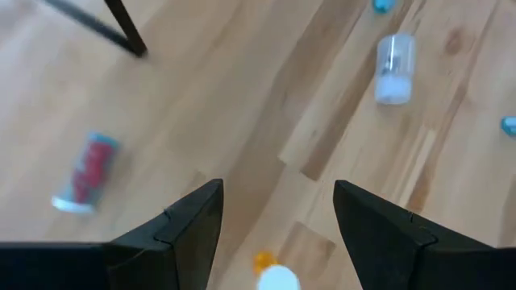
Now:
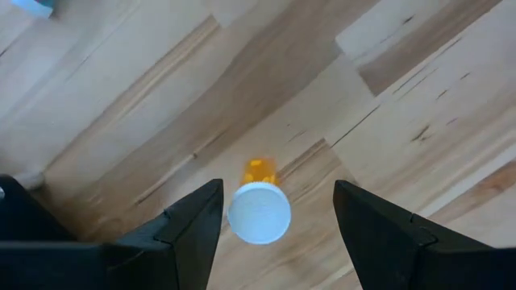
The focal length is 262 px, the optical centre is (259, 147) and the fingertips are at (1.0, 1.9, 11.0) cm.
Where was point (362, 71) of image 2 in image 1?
[302, 170]
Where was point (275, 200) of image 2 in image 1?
[286, 273]
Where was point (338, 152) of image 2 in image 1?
[310, 226]
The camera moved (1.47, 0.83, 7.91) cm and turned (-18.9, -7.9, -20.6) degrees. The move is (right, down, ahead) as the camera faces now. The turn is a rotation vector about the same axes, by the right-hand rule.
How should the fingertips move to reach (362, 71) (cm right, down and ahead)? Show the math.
Match in image 1: (302, 170)
Lens distortion: small
Corrected for the turn = (302, 170) rotated by (18.9, 7.9, 20.6) degrees = (345, 105)
Disparity in y = 105 - 71 = 34 px
Pixels from centre = 105 - 147 = -42 px
Depth = (focal length * move down - pixels from centre * move ahead) / disparity = (262 * 0.83 - (-42) * 7.91) / 34 = (217.46 - (-332.22)) / 34 = 549.68 / 34 = 16.2 cm
Right of the camera = (x - centre x) * depth / focal length = (362 - 259) * 16.2 / 262 = 6.4 cm
Down from the camera = (y - centre y) * depth / focal length = (71 - 147) * 16.2 / 262 = -4.7 cm
Offset = (right, down, depth) - fingertips = (6.4, -4.7, 16.2) - (1.0, 1.9, 11.0) = (5.4, -6.6, 5.2) cm
Would the fingertips close on that exact spot? no
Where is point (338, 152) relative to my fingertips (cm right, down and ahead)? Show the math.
Match in image 1: (310, 226)
Lens distortion: small
Corrected for the turn = (310, 226) rotated by (18.9, 7.9, 20.6) degrees = (329, 159)
Disparity in x = 329 - 338 = -9 px, too small to triangulate
Depth by eye: about 17.0 cm
Right of the camera = (x - centre x) * depth / focal length = (338 - 259) * 17.0 / 262 = 5.1 cm
Down from the camera = (y - centre y) * depth / focal length = (152 - 147) * 17.0 / 262 = 0.3 cm
Offset = (right, down, depth) - fingertips = (5.1, 0.3, 17.0) - (1.0, 1.9, 11.0) = (4.1, -1.6, 6.0) cm
Would the fingertips close on that exact spot? no
